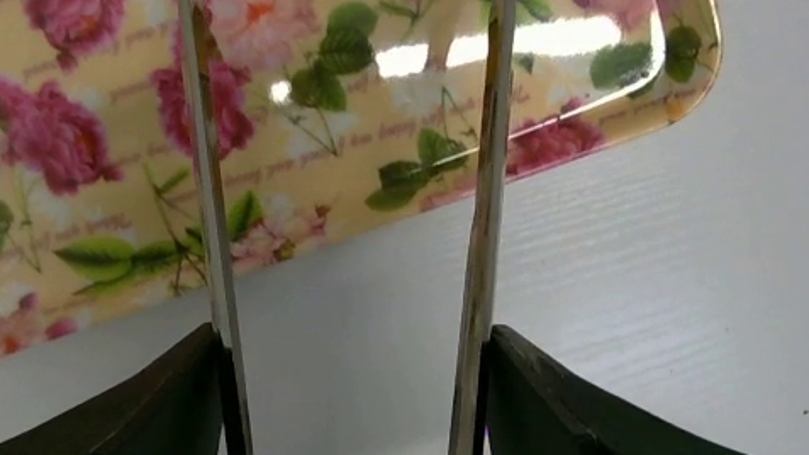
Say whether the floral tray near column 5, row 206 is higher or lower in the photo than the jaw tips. higher
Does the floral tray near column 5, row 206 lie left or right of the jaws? left
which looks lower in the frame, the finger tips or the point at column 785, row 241 the finger tips
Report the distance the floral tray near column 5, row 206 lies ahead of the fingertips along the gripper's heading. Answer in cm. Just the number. 7.1
